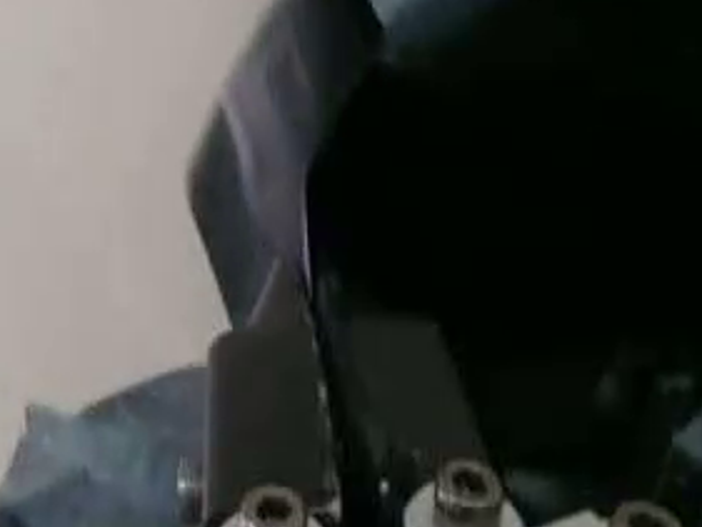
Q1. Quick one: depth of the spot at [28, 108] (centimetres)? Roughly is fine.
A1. Approximately 47 centimetres.

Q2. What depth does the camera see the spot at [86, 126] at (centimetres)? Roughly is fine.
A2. Approximately 46 centimetres.

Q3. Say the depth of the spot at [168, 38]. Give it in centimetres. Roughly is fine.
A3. Approximately 41 centimetres.

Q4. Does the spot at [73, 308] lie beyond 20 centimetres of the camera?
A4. Yes.

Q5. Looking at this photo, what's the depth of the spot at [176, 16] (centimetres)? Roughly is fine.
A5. Approximately 40 centimetres.

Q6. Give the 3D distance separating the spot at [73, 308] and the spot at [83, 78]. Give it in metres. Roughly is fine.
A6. Approximately 0.14 metres.

